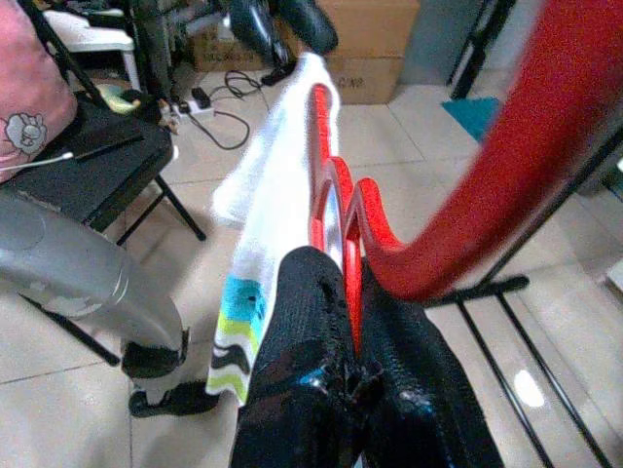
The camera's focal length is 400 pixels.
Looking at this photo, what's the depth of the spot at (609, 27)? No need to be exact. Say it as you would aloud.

Three inches.

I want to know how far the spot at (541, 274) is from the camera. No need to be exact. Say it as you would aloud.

Forty-six inches.

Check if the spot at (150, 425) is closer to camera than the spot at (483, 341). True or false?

True.

